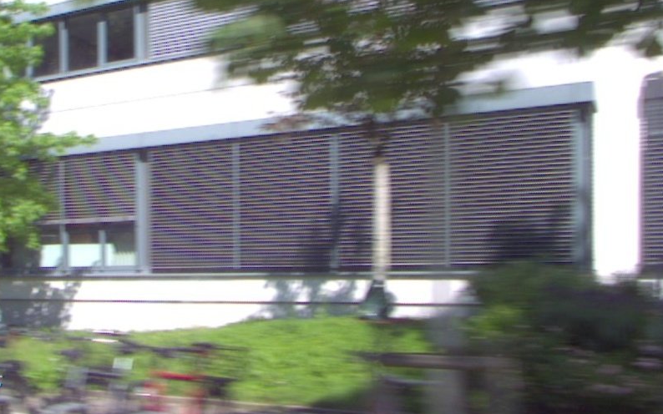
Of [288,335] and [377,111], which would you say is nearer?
[377,111]

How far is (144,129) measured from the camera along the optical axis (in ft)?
55.6

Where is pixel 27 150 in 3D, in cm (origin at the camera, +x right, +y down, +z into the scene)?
(-569, -108, 1485)

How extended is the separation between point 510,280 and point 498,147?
514 cm

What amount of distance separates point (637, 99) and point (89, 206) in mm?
10802

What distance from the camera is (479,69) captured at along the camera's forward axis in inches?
181

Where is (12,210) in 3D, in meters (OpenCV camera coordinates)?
(-5.58, 0.02, 13.75)

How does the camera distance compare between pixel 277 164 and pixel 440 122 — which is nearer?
pixel 440 122

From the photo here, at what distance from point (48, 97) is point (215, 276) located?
4698 millimetres

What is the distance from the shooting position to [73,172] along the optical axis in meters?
18.1

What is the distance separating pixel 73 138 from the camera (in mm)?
15351

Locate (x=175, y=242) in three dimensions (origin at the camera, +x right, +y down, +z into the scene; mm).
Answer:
(-3188, 685, 16720)

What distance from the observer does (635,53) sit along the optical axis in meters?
5.42

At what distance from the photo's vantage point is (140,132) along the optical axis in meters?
17.0

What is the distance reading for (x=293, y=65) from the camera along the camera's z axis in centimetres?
479

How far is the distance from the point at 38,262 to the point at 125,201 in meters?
2.79

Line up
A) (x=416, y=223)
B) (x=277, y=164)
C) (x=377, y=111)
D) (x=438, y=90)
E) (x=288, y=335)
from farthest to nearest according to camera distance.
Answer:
(x=277, y=164), (x=416, y=223), (x=288, y=335), (x=377, y=111), (x=438, y=90)

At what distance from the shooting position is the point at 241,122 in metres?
16.2

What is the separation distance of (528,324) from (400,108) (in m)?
4.77

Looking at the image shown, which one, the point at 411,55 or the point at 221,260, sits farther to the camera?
the point at 221,260

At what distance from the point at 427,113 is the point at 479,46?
470mm

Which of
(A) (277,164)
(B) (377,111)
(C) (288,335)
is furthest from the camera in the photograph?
(A) (277,164)

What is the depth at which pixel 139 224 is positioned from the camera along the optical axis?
17.1m
